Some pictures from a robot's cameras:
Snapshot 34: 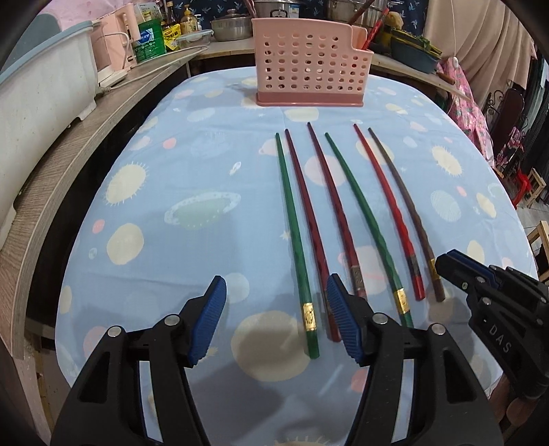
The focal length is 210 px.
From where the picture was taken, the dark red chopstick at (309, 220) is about 18 cm away.
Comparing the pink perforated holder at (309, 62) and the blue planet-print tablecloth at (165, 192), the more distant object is the pink perforated holder.
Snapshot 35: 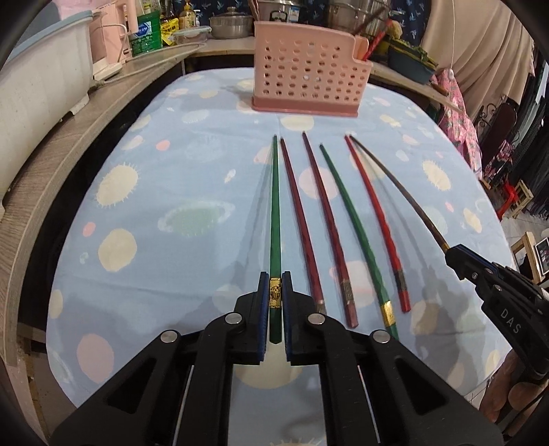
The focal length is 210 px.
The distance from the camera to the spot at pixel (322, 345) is 6 cm.
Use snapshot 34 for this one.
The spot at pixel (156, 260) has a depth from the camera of 16 cm.
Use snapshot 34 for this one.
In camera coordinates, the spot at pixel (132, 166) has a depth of 23 cm.
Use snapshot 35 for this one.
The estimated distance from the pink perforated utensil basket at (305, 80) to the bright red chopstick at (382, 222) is 23 cm.
